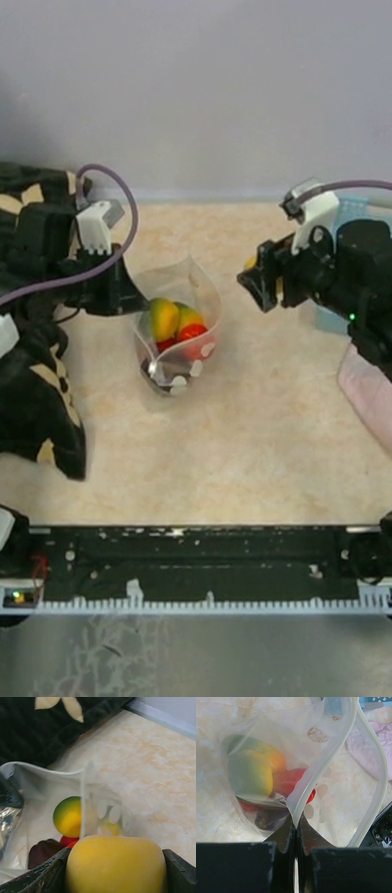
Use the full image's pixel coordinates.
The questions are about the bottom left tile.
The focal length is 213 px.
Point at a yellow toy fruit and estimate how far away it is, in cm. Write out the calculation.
Location: (116, 887)
Edges: (66, 888), (167, 888)
Size in pixels = 167 - 66 = 101 px
Physical size ≈ 5.4 cm
Depth = focal length × physical size / size in pixels = 213 × 5.4 / 101 = 11.4 cm
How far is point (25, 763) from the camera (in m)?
0.476
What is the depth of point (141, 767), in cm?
54.8
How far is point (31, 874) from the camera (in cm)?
9.4
